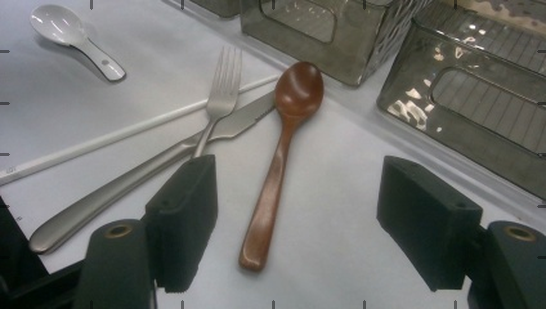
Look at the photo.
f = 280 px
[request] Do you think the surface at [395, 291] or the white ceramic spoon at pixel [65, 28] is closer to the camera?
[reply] That would be the surface at [395, 291].
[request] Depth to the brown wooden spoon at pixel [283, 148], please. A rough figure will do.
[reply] Maybe 202 mm.
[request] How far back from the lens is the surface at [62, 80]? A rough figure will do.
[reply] The surface at [62, 80] sits about 252 mm away.
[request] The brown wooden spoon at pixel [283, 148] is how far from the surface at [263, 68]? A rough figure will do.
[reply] ~109 mm
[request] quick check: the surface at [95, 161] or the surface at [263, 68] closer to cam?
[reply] The surface at [95, 161] is closest.
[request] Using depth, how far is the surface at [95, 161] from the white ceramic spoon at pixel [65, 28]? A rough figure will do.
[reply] The distance is about 175 mm.
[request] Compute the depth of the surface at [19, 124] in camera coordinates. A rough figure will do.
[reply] 219 mm from the camera.
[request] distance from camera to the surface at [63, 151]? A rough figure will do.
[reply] Maybe 205 mm.
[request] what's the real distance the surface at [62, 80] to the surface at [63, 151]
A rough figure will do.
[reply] I get 88 mm.
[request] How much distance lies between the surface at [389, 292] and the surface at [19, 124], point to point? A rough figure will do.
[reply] 290 mm
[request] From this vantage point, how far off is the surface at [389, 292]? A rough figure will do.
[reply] Around 157 mm.
